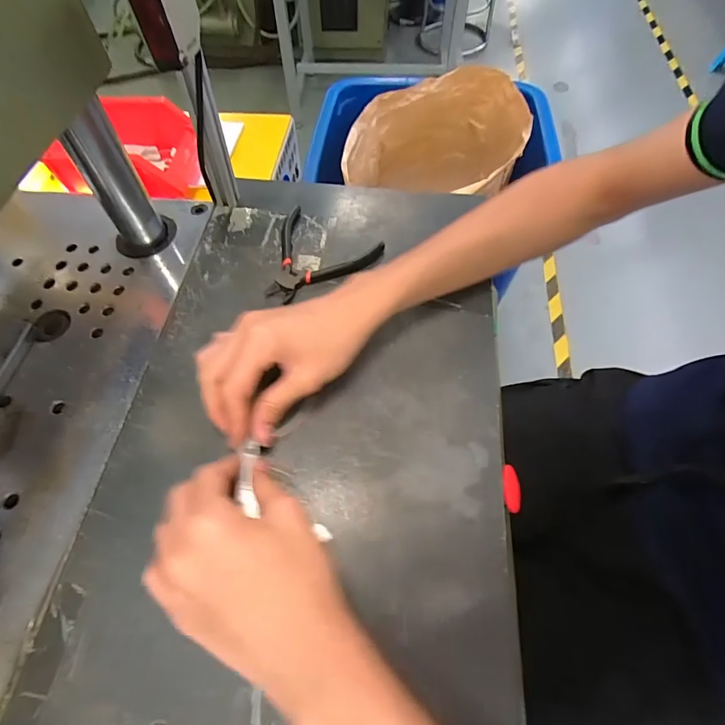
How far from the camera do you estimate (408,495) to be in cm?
31.8

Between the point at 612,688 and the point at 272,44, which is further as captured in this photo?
the point at 272,44

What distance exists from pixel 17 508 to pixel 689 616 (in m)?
0.523

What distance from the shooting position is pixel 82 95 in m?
0.297

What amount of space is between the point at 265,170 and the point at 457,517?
611 mm

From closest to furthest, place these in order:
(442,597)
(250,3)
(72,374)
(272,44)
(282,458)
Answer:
(442,597) → (282,458) → (72,374) → (250,3) → (272,44)

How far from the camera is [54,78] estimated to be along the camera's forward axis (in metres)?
0.281

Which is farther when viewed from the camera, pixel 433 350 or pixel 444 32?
pixel 444 32

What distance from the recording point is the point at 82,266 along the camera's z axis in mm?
418

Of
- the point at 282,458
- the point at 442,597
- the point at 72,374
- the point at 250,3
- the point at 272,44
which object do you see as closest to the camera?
the point at 442,597

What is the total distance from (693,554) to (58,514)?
0.494m

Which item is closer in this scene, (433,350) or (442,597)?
(442,597)

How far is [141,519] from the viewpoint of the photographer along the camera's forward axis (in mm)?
302

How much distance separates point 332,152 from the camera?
1.018 metres

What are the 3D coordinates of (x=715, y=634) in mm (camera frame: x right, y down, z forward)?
(268, 207, 354)

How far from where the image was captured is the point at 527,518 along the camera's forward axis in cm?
43.0

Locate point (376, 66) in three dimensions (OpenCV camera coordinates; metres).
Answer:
(0.067, -1.509, 2.113)

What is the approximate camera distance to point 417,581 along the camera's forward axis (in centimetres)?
28.9

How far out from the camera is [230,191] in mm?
447

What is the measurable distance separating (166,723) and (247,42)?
275.5 centimetres

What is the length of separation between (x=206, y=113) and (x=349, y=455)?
1.050ft

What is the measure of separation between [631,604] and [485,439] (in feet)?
0.649

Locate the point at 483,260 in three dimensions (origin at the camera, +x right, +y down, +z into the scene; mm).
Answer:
(102, -88, 368)
